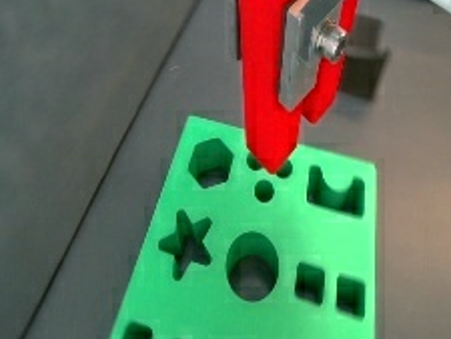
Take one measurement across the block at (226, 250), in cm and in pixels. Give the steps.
Physical size ~ 23.4 cm
Opposite edges: (141, 250), (373, 250)
Size in pixels = 373 - 141 = 232 px
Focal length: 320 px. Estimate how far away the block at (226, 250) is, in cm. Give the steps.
Depth = focal length * physical size / size in pixels = 320 * 23.4 / 232 = 32.3 cm
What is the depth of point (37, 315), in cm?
33.3
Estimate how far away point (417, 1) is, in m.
0.588
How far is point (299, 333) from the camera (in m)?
0.281
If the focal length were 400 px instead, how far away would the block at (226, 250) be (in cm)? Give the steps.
Depth = focal length * physical size / size in pixels = 400 * 23.4 / 232 = 40.3 cm
